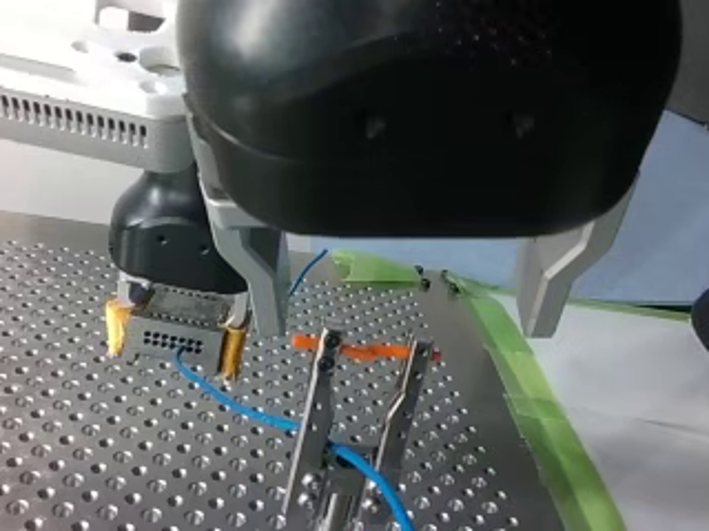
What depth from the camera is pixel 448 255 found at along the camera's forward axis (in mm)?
741

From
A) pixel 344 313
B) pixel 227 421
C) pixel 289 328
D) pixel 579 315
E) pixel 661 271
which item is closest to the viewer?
pixel 227 421

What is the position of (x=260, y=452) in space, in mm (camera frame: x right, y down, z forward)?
(-54, 107, 380)

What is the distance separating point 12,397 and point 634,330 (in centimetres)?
54.7

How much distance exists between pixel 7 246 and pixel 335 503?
17.95 inches

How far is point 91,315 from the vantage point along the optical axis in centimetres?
47.9

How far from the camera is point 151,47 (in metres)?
0.20

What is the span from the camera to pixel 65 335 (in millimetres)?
448

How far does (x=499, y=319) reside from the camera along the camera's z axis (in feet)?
2.01

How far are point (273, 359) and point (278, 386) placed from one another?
0.101 feet

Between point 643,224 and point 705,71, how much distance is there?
14.95 inches

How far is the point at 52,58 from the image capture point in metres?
0.19

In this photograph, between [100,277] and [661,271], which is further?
[661,271]

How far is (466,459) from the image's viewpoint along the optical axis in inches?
16.29

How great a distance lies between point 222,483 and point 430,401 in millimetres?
166

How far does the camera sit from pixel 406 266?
67.8 centimetres

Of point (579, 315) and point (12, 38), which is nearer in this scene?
point (12, 38)

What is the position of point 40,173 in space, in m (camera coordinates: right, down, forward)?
(-0.320, -0.094, 0.694)

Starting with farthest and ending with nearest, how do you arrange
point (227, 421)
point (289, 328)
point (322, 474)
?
point (289, 328) > point (227, 421) > point (322, 474)

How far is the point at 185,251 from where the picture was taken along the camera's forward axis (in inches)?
11.45

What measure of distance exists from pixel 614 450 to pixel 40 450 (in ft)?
1.18

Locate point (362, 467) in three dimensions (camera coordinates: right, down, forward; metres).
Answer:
(0.002, 0.056, 0.186)

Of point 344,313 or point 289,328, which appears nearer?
point 289,328
